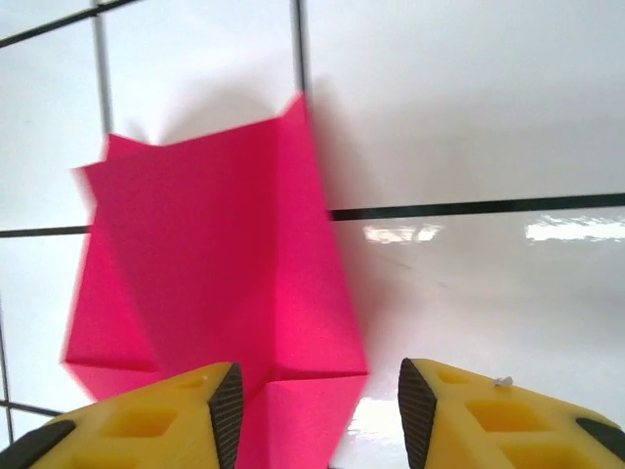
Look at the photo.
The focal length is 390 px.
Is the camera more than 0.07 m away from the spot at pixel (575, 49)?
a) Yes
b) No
a
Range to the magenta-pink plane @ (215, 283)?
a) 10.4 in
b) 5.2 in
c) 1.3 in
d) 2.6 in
b
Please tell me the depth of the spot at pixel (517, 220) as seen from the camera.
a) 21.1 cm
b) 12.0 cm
b
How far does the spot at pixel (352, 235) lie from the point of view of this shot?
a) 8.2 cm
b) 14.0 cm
b
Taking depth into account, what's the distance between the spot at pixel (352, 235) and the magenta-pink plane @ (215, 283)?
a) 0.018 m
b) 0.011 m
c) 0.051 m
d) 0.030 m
c
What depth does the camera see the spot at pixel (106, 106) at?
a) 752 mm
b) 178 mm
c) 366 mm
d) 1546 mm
b
